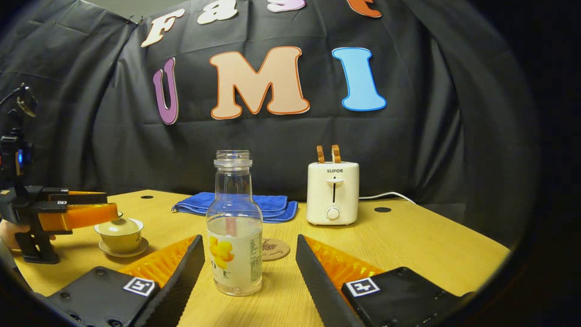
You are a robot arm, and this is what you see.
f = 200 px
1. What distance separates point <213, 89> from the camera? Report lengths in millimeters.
647 mm.
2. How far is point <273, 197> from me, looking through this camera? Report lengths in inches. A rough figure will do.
25 in or so.
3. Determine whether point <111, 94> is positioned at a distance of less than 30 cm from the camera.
no
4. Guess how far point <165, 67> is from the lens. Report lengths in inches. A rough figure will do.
Maybe 25 in.
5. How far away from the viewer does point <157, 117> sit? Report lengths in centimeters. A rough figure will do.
Maybe 67 cm.
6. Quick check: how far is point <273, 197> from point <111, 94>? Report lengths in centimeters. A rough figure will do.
roughly 113 cm
